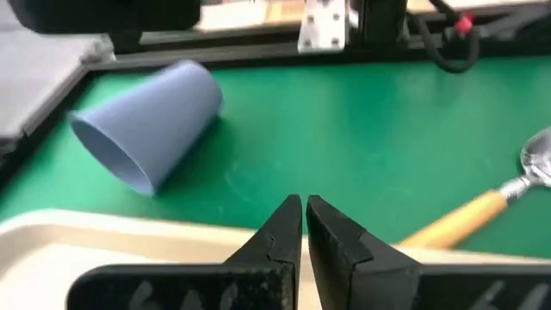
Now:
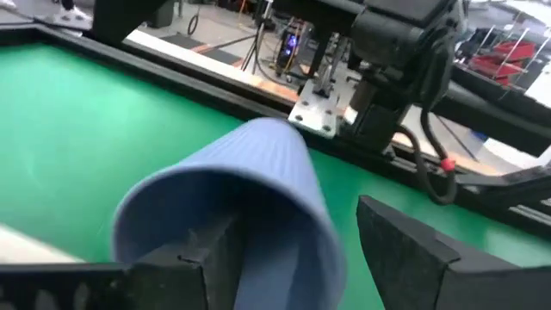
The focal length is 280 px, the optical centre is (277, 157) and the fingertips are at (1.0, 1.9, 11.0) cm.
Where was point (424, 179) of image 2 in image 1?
[437, 56]
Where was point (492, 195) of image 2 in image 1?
[531, 31]
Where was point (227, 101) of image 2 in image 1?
[239, 59]
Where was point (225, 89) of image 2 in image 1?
[235, 45]
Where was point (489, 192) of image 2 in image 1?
[526, 30]
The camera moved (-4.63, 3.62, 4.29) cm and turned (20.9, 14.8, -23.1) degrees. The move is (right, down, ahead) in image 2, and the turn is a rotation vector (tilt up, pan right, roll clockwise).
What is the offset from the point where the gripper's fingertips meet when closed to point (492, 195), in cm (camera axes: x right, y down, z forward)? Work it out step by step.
Same point in image 1: (531, 31)
Lens distortion: small
With the camera's turn undone = (531, 31) rotated by (-20.9, -14.8, 23.1) degrees = (422, 223)
Parallax in x = 422 - 492 = -70 px
Pixels from centre = 422 - 277 = 145 px
Depth = (focal length * move right - pixels from centre * move ahead) / parallax = (280 * (-4.63) - 145 * 4.29) / (-70) = (-1296.4 - 622.05) / (-70) = -1918.45 / (-70) = 27.4 cm
Right of the camera ≈ 21.3 cm
Down from the camera ≈ 3.7 cm
Offset = (right, down, depth) - fingertips = (21.3, 3.7, 27.4) - (1.0, 1.9, 11.0) = (20.3, 1.8, 16.4) cm
Is that point where the fingertips would close? no
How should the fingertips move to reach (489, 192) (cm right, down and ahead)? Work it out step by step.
Same point in image 1: (526, 30)
Lens distortion: small
With the camera's turn undone = (526, 30) rotated by (-20.9, -14.8, 23.1) degrees = (419, 221)
Parallax in x = 419 - 489 = -70 px
Pixels from centre = 419 - 277 = 142 px
Depth = (focal length * move right - pixels from centre * move ahead) / parallax = (280 * (-4.63) - 142 * 4.29) / (-70) = (-1296.4 - 609.18) / (-70) = -1905.58 / (-70) = 27.2 cm
Right of the camera ≈ 20.8 cm
Down from the camera ≈ 3.5 cm
Offset = (right, down, depth) - fingertips = (20.8, 3.5, 27.2) - (1.0, 1.9, 11.0) = (19.8, 1.6, 16.2) cm
Is that point where the fingertips would close? no
